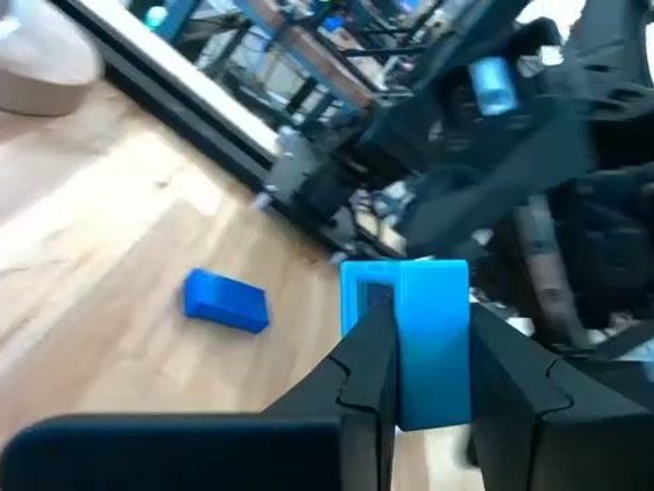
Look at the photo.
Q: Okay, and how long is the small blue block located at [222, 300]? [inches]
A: My estimate is 2.5 inches.
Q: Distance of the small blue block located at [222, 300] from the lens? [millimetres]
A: 324 millimetres.
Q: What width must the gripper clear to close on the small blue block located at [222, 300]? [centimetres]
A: My estimate is 3.5 centimetres.
